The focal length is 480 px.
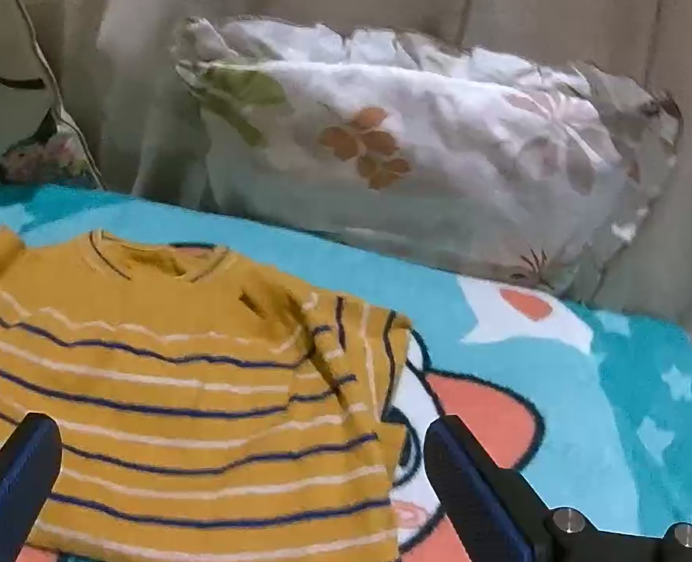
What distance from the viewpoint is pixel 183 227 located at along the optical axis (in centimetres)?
47.7

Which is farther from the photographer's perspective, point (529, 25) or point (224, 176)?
point (224, 176)

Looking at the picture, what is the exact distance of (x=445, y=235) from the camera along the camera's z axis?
0.476m

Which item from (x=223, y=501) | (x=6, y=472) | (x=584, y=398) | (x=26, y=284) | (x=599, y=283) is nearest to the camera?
(x=6, y=472)

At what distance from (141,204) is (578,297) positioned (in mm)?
523

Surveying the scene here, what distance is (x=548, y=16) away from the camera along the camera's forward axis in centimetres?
36.7

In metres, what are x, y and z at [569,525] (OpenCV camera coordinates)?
(0.044, 0.044, 0.074)

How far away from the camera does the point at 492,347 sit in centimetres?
44.1

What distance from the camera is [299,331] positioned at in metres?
0.363

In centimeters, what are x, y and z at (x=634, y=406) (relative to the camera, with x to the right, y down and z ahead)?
(30.8, 12.5, 42.3)

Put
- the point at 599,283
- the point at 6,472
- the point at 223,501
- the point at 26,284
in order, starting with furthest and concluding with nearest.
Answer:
the point at 599,283 > the point at 26,284 > the point at 223,501 > the point at 6,472

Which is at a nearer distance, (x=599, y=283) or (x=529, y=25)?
(x=529, y=25)

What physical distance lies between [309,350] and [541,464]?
0.217m

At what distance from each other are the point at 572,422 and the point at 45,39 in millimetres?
646

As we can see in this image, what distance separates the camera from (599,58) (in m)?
0.379

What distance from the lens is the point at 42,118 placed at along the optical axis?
41.8cm

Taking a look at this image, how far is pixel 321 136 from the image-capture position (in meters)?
0.415

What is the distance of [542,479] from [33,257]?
479mm

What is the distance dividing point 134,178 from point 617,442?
24.17 inches

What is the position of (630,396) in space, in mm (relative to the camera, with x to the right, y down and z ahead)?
(306, 116, 432)

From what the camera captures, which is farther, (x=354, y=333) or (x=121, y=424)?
(x=354, y=333)

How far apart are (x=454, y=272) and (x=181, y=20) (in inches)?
14.95

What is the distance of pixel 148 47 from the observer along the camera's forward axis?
0.419m
